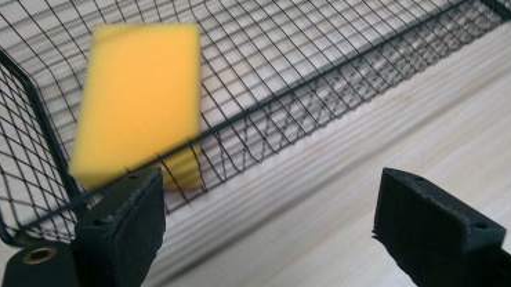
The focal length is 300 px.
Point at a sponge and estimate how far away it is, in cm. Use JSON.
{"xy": [138, 97], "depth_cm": 17.7}
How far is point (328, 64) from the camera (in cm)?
23.1
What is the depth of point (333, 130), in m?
0.211
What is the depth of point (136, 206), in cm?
7.4
